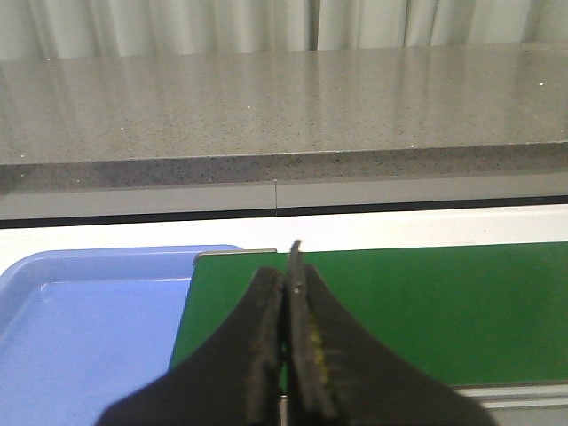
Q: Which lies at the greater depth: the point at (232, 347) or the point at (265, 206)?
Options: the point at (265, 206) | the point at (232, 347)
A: the point at (265, 206)
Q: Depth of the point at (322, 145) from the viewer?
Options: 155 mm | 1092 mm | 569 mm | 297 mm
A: 569 mm
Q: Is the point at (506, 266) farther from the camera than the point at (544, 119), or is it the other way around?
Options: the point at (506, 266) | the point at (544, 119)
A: the point at (544, 119)
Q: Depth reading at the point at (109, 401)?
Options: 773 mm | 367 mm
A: 367 mm
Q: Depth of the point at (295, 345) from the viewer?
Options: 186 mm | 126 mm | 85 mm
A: 85 mm
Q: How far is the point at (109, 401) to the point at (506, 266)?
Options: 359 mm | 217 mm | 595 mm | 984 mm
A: 359 mm
